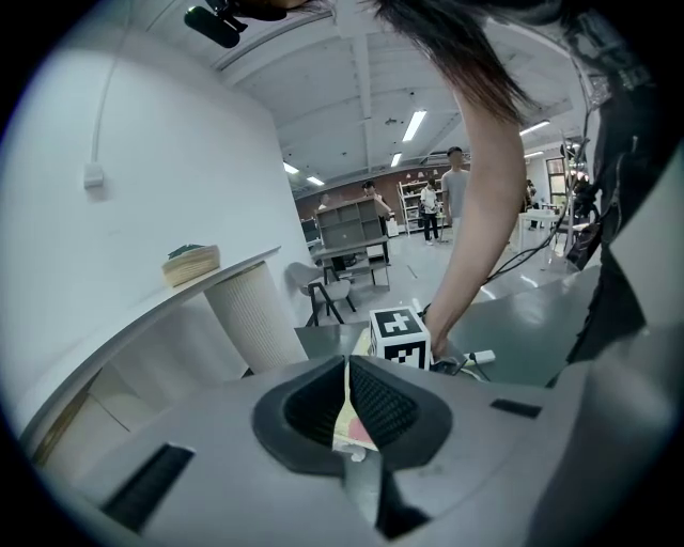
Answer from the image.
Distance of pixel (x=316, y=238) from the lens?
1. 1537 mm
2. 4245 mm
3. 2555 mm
2

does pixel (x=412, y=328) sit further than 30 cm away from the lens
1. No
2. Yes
1

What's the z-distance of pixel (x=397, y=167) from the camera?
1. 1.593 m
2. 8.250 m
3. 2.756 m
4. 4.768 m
4

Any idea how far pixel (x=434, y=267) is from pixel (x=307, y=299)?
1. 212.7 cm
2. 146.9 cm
1

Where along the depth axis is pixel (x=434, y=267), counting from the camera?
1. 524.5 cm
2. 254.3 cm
2

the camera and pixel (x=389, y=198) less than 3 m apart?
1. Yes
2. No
2

